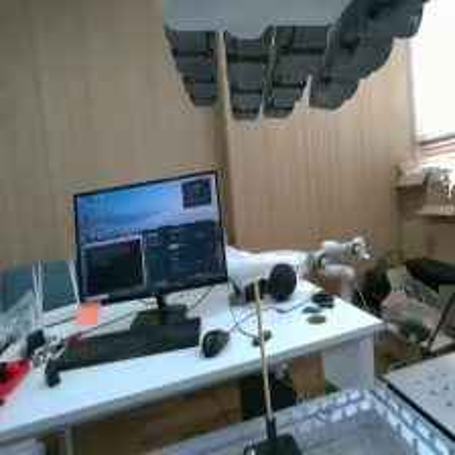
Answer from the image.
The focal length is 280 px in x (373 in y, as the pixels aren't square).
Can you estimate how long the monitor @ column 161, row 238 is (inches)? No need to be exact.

21 in.

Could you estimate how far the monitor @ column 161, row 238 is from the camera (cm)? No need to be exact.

104 cm.

